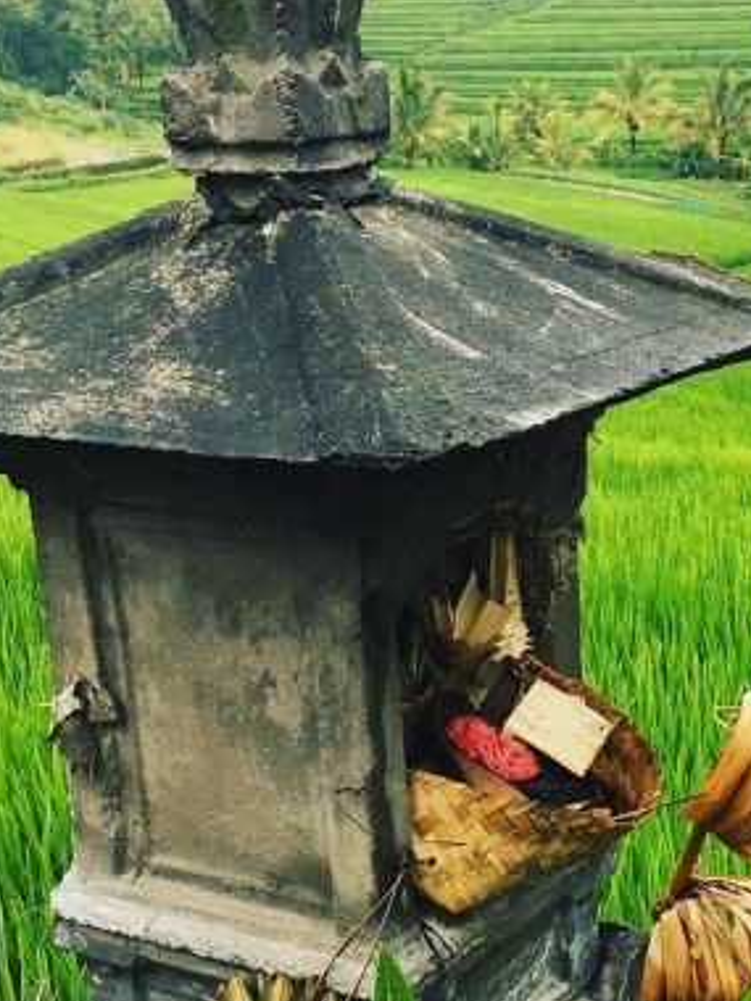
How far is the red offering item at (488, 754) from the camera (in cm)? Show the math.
Edges: (448, 722), (538, 778)
Actual size ≈ 10.3 cm
Apparent size = √((538 − 448)² + (778 − 722)²) = 106 px
Focal length ≈ 1560 px
Distance from the camera = focal length × actual size / apparent size = 1560 × 10.3 / 106 = 151.6 cm
